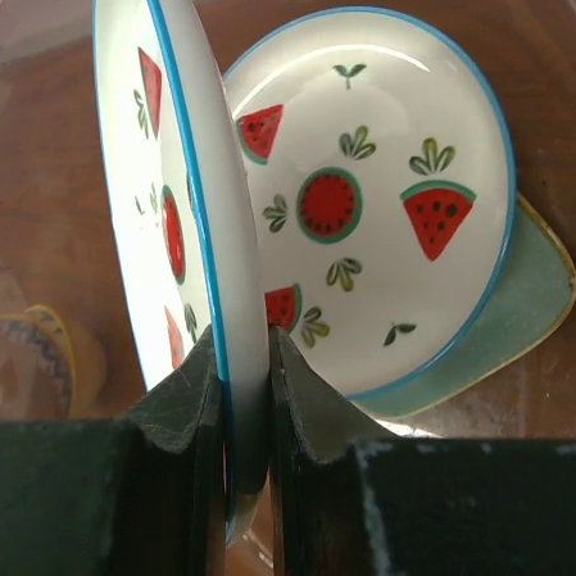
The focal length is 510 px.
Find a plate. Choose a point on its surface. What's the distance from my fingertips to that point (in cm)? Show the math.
Where the fingertips would meet: pixel (249, 336), depth: about 14.9 cm
Plate: pixel (370, 126), depth: about 24.7 cm
Forward = object depth - fingertip depth = 24.7 - 14.9 = 9.8 cm
Right of the fingertips: about 5.8 cm
Down from the fingertips: about -9.1 cm
Total distance = sqrt(forward^2 + right^2 + down^2) = sqrt(9.8^2 + 5.8^2 + (-9.1)^2) = 14.6 cm
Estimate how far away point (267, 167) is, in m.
0.29
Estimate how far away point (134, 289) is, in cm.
26.1
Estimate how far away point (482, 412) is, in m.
0.26
